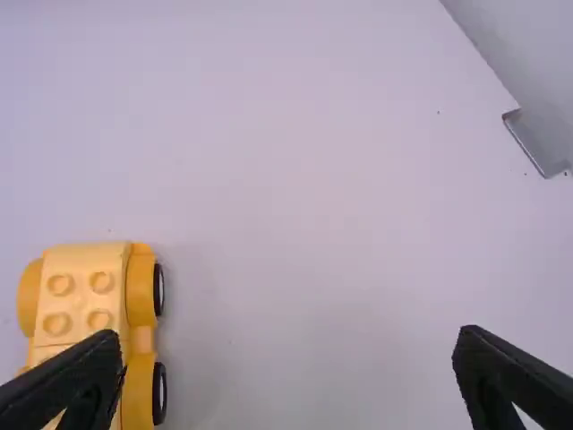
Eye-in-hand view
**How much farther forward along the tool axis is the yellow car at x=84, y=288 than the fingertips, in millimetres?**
48 millimetres

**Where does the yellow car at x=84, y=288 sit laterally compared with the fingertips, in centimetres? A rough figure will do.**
left 9 centimetres

